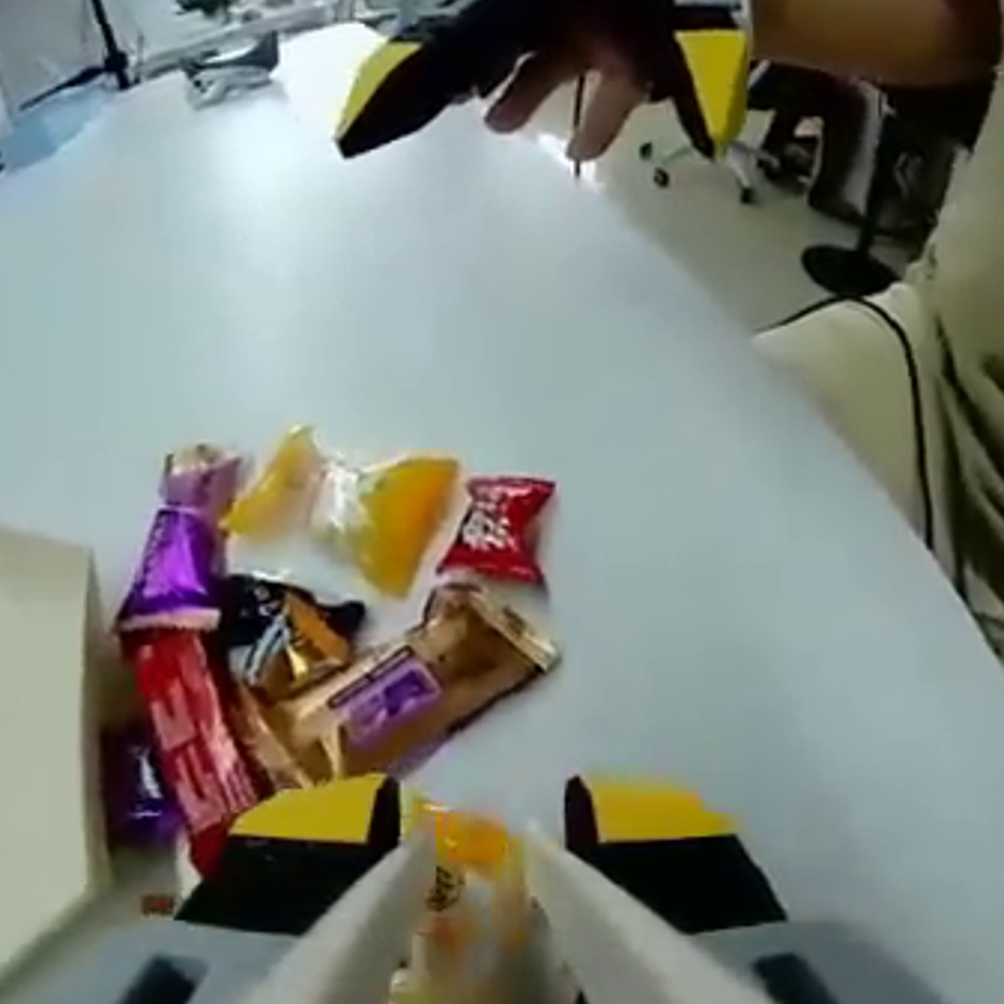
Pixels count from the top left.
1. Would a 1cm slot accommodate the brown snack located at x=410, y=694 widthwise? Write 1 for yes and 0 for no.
0
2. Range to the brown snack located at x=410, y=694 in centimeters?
about 16cm
